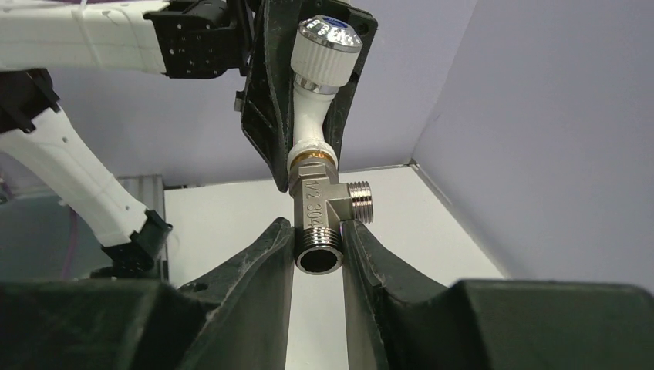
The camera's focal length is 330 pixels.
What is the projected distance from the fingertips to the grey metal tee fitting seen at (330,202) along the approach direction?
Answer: 0.8 cm.
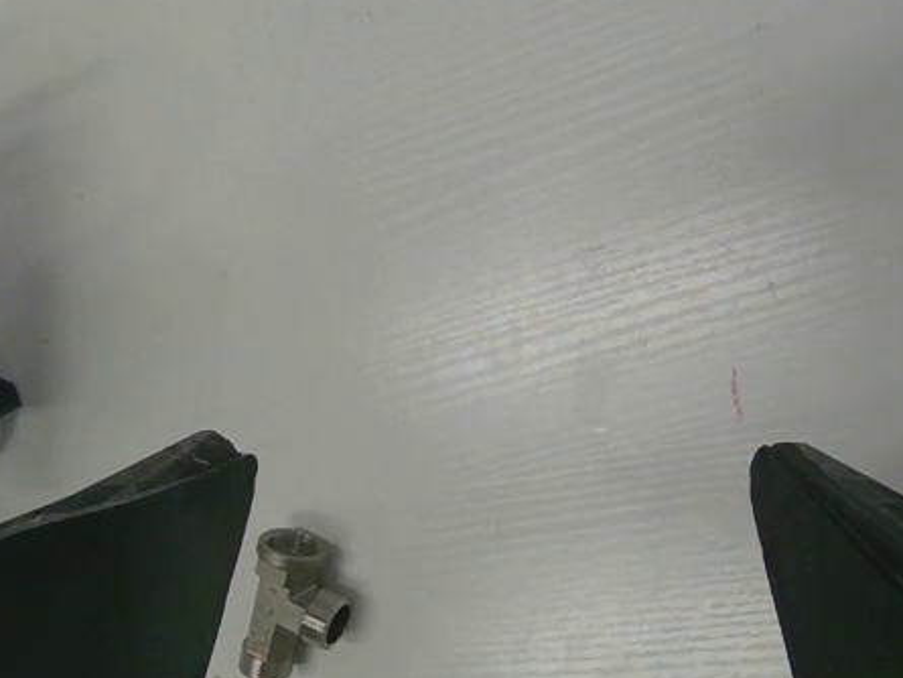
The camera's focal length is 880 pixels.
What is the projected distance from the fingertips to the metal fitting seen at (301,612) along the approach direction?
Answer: 4.7 cm.
